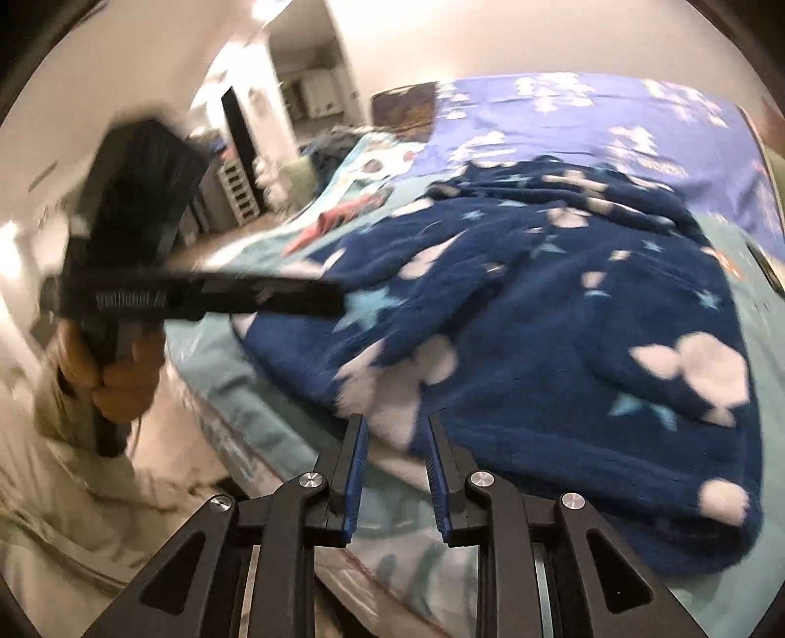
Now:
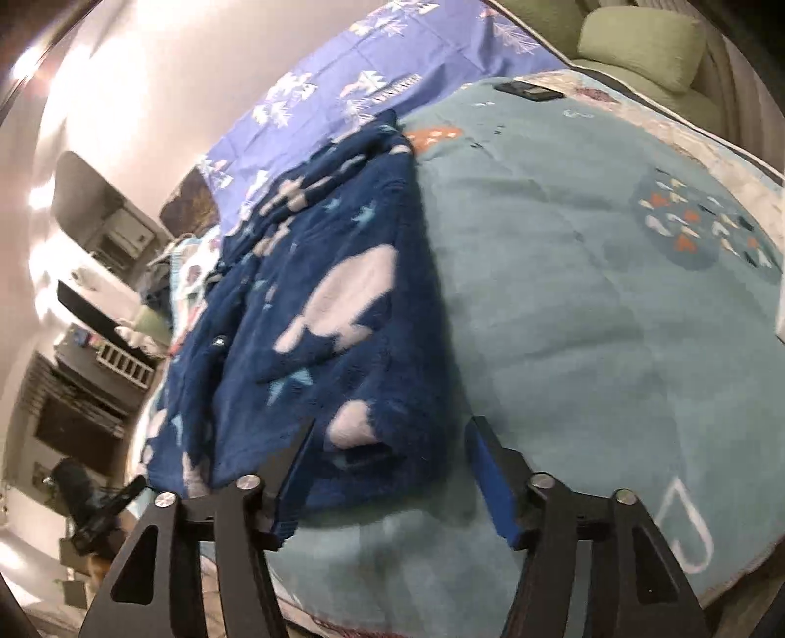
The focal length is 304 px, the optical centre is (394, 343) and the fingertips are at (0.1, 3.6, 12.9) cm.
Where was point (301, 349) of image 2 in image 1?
[676, 389]
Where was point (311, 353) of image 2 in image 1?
[685, 401]
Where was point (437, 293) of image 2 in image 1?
[758, 430]
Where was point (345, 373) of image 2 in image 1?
[710, 446]
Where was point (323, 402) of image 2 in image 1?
[691, 461]
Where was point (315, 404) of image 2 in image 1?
[677, 456]
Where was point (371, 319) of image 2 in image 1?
[738, 417]
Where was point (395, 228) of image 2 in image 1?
[742, 345]
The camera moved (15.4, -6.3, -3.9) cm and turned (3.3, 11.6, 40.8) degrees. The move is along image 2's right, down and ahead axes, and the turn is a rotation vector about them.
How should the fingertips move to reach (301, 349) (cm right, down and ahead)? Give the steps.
Same point in image 1: (676, 389)
Lens distortion: too large to triangulate
Depth by eye ≈ 15.6 cm
Right of the camera = (x − centre x) × depth / focal length = (301 − 394) × 15.6 / 304 = -4.8 cm
Down from the camera = (y − centre y) × depth / focal length = (349 − 343) × 15.6 / 304 = 0.3 cm
From the fingertips = (right, down, depth) − fingertips = (-4.8, 0.3, 15.6) − (0.1, 3.6, 12.9) = (-4.9, -3.3, 2.7) cm
Between the fingers? no
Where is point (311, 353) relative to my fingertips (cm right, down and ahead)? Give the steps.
Same point in image 1: (685, 401)
Lens distortion: too large to triangulate
Depth by eye ≈ 15.1 cm
Right of the camera = (x − centre x) × depth / focal length = (311 − 394) × 15.1 / 304 = -4.1 cm
Down from the camera = (y − centre y) × depth / focal length = (353 − 343) × 15.1 / 304 = 0.5 cm
From the fingertips = (right, down, depth) − fingertips = (-4.1, 0.5, 15.1) − (0.1, 3.6, 12.9) = (-4.2, -3.1, 2.2) cm
Between the fingers? no
